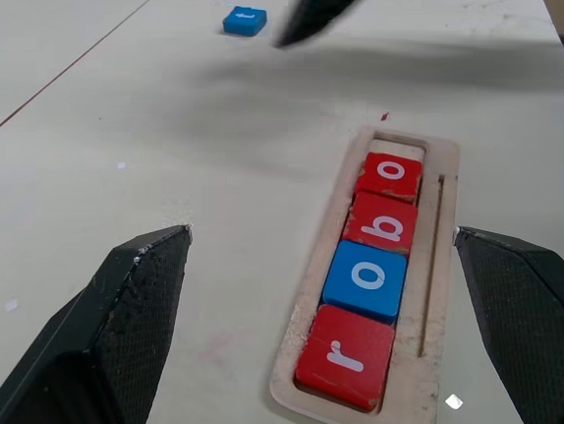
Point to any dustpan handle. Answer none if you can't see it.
none
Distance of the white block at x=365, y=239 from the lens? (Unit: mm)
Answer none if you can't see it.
none
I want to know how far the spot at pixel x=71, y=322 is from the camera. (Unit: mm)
The camera is separated from the spot at pixel x=71, y=322 by 62 mm.
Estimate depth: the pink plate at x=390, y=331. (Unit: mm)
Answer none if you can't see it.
none
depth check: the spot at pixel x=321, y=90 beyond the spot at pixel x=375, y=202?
yes
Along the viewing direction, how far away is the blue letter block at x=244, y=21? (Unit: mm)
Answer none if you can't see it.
Relative to the camera, the blue letter block at x=244, y=21 sits at a depth of 334 mm.
